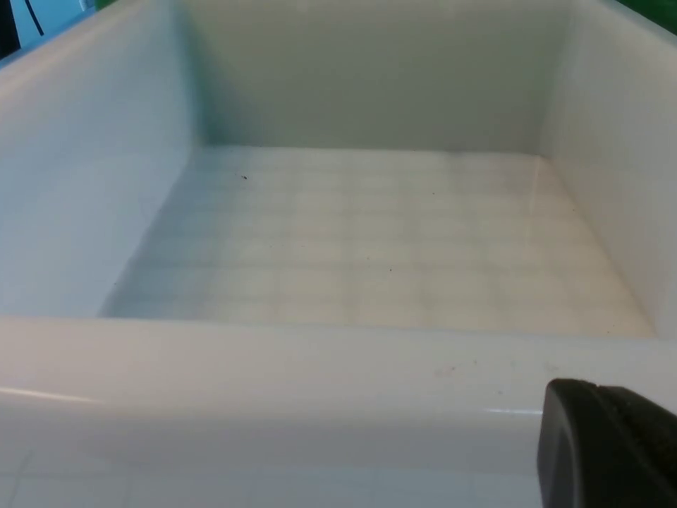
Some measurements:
Which of the two, pixel [4, 144] or pixel [631, 240], is further from the camera?
pixel [631, 240]

Which one's further back, pixel [33, 396] or pixel [453, 159]?
pixel [453, 159]

Length of the straight line joining pixel [523, 149] and pixel [453, 159] in centimetres?
7.2

closer one? pixel [326, 390] / pixel [523, 149]
pixel [326, 390]

